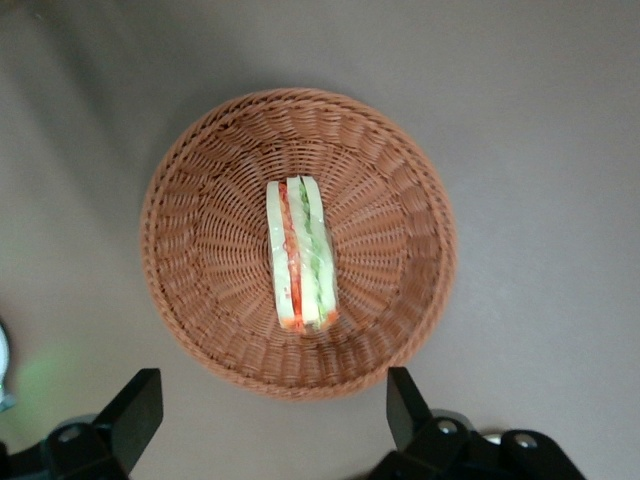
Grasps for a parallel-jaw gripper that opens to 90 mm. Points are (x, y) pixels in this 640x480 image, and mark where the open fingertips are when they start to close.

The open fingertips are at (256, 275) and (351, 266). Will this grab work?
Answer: Yes

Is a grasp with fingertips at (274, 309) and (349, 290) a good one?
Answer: Yes

